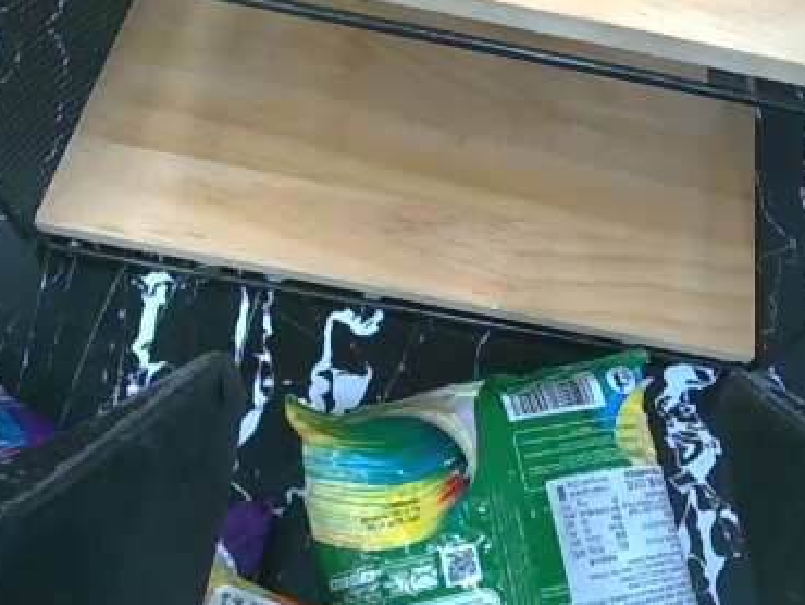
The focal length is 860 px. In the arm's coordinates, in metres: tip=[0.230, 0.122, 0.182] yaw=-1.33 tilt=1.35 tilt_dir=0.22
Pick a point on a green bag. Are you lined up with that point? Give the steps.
Green bag: pixel (494, 523)
Spot straight below the gripper: (436, 545)
Offset right in the image: about 0.019 m
Offset up in the image: about 0.007 m
Image right, in the arm's axes = (cos(yaw), sin(yaw)) = (cos(-1.33), sin(-1.33)) = (0.238, -0.971)
Image up, in the arm's axes = (-sin(yaw), cos(yaw)) = (0.971, 0.238)
Move = offset right * image right + offset up * image up = 0.019 * (0.238, -0.971) + 0.007 * (0.971, 0.238) = (0.011, -0.017) m
Target = tip + move = (0.230, 0.122) + (0.011, -0.017) = (0.241, 0.105) m
Length of the move = sqrt(0.011^2 + (-0.017)^2) = 0.02025 m
Lined up (within 0.02 m)? 0.02025 >= 0.02, so no
